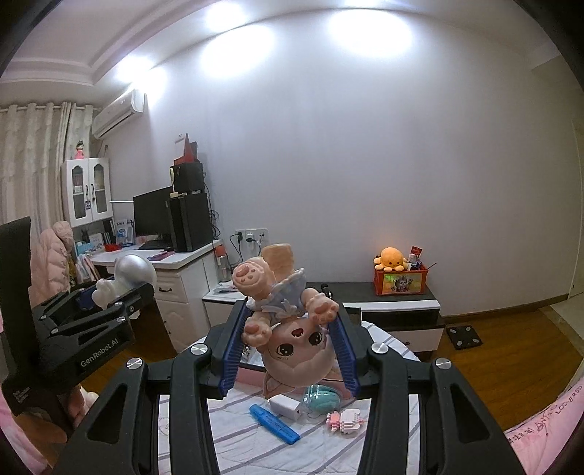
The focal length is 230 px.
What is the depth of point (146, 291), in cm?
17.2
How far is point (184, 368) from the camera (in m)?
0.06
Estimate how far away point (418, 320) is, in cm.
110.1
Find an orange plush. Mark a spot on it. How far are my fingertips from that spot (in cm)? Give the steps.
Where the fingertips would meet: pixel (289, 312), depth: about 12.9 cm
Orange plush: pixel (390, 261), depth: about 122.1 cm
Forward = object depth - fingertip depth = 122.1 - 12.9 = 109.2 cm
Right of the fingertips: about 60.1 cm
Down from the fingertips: about 2.7 cm
Distance = sqrt(forward^2 + right^2 + down^2) = sqrt(109.2^2 + 60.1^2 + 2.7^2) = 124.7 cm
